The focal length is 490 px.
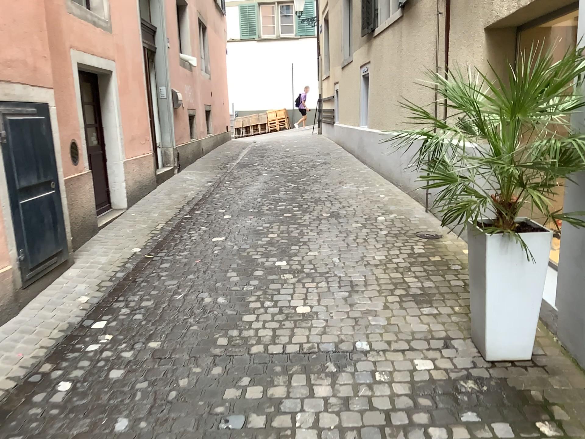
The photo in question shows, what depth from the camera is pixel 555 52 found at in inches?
115

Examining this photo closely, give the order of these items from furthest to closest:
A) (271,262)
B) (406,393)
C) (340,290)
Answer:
(271,262), (340,290), (406,393)

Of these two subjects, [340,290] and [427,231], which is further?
[427,231]

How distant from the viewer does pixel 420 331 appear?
9.47 feet

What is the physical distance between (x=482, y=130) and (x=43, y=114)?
309cm

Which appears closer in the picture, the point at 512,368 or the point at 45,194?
the point at 512,368

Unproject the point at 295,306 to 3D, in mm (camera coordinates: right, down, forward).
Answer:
(49, 587, 3289)

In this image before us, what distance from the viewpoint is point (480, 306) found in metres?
2.52

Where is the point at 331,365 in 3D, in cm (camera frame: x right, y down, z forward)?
(23, 78, 259)

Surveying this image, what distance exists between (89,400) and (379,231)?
3235mm

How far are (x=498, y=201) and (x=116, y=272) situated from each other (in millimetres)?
3076

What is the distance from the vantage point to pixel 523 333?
8.30ft

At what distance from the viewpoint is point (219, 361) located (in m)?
2.68

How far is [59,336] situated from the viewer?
2998 millimetres

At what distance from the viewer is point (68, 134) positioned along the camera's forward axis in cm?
413

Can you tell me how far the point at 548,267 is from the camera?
2764mm

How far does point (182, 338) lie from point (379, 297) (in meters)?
1.35

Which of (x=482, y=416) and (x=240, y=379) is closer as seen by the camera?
(x=482, y=416)

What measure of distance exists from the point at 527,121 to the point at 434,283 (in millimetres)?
1610

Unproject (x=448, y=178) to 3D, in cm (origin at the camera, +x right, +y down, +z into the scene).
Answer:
(80, -21, 243)

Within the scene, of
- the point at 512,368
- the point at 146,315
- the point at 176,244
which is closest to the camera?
the point at 512,368

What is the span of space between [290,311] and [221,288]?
0.68 metres

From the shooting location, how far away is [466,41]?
448cm
